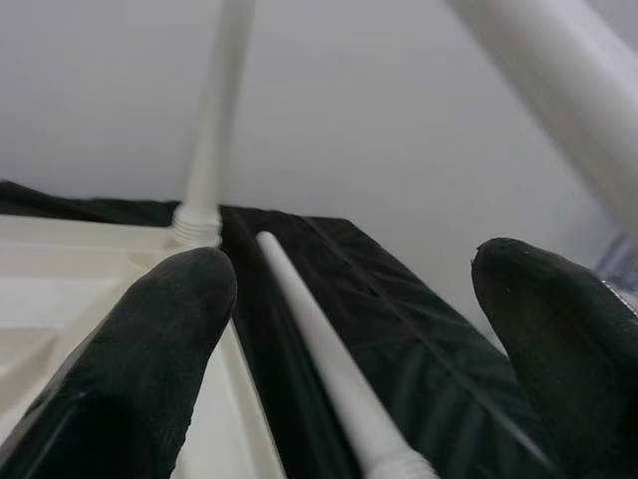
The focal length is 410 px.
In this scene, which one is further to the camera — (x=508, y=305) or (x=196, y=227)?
(x=196, y=227)

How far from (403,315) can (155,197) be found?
0.35 metres

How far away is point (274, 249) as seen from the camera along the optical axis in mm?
511

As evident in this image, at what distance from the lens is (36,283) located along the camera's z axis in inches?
12.96

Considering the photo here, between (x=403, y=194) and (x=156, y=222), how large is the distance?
0.45 meters

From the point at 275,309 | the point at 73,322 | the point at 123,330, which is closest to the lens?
the point at 123,330

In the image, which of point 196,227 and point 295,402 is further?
point 196,227

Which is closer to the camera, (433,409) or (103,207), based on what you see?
(433,409)

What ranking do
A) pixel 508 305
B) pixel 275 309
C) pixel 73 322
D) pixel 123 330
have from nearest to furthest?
pixel 123 330 < pixel 508 305 < pixel 73 322 < pixel 275 309

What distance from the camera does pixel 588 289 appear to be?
2.73 inches

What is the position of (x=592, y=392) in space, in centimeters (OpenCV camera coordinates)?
(4.3, 2.4, 6.4)

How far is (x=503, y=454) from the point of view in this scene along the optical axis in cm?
33.6

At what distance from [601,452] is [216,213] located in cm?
41.9

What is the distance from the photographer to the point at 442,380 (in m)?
0.40

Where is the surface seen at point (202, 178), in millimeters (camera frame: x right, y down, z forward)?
(-123, -63, 416)

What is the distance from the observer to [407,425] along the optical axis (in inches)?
12.80

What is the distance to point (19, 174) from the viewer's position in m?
0.45

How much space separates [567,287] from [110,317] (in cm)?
7.8

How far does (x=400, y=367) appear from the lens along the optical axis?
1.287 ft

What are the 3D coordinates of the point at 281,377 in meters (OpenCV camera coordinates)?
(-0.033, 0.112, 0.329)

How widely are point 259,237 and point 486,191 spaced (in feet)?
1.73

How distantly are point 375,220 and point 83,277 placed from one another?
0.52 meters

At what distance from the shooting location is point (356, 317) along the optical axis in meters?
0.45
